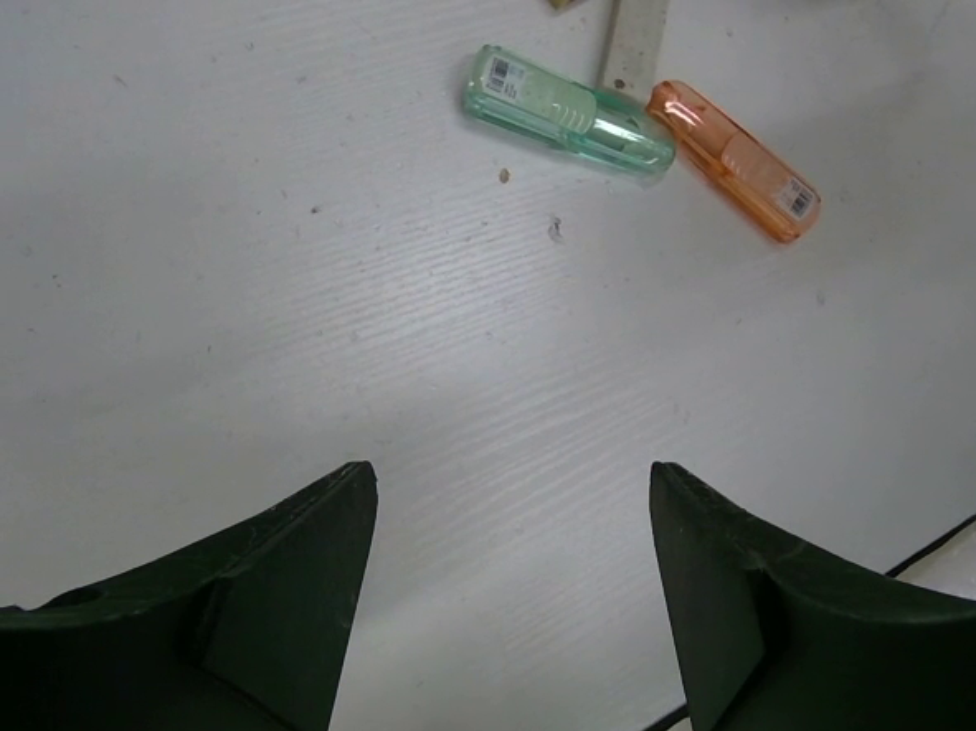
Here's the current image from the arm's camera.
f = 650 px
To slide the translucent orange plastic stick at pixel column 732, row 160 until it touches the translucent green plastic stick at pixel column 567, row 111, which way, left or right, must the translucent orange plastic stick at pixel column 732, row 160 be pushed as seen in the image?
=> left
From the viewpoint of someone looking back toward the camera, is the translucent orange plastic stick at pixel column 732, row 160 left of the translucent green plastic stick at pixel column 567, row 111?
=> yes
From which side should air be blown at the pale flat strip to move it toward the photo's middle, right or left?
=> right
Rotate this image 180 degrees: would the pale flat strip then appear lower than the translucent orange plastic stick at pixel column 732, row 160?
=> yes
